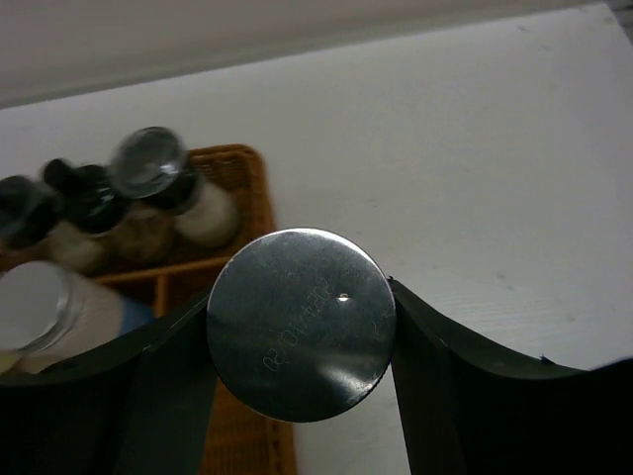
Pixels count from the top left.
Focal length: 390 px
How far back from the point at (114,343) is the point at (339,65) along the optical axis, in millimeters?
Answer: 407 millimeters.
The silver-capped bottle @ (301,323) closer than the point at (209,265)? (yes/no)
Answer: Yes.
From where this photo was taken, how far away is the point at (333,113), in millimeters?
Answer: 466 millimeters.
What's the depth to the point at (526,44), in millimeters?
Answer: 474 millimeters.
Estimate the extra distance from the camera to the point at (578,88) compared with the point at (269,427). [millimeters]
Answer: 147 millimeters.
